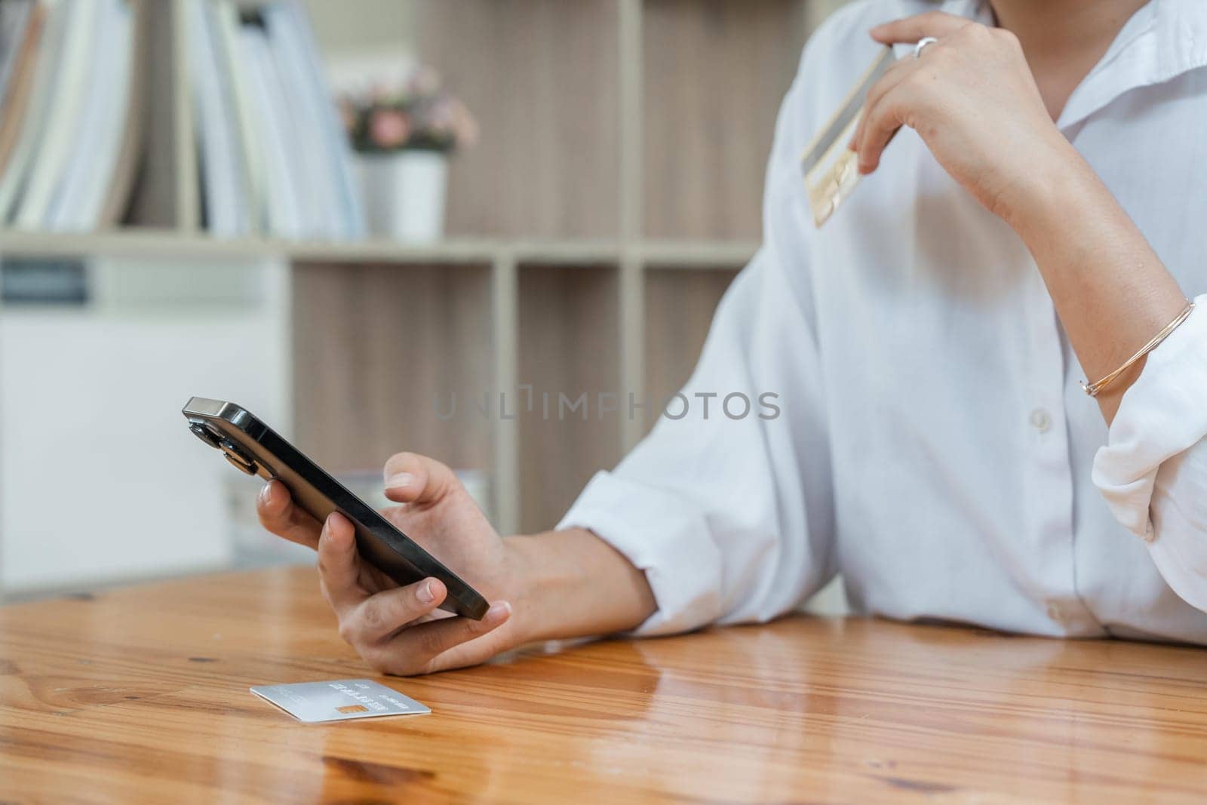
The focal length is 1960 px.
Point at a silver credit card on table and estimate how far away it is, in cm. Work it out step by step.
Pixel: (338, 699)
Endpoints: (251, 689), (430, 708)
Apparent size = sqrt((430 - 251)**2 + (708 - 689)**2) = 180 px
True size ~ 7.1 cm
Distance from the camera = focal length * true size / apparent size = 1960 * 7.1 / 180 = 77.3 cm
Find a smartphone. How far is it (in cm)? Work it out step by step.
Pixel: (324, 496)
Endpoints: (191, 400), (483, 615)
Apparent size = sqrt((483 - 191)**2 + (615 - 400)**2) = 363 px
True size ~ 14.4 cm
Distance from the camera = focal length * true size / apparent size = 1960 * 14.4 / 363 = 77.8 cm
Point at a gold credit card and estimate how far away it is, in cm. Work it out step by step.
Pixel: (832, 149)
Endpoints: (815, 223), (885, 47)
Apparent size = sqrt((885 - 815)**2 + (223 - 47)**2) = 189 px
True size ~ 9.4 cm
Distance from the camera = focal length * true size / apparent size = 1960 * 9.4 / 189 = 97.5 cm
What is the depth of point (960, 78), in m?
0.89
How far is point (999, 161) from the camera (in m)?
0.87
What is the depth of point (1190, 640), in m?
0.91
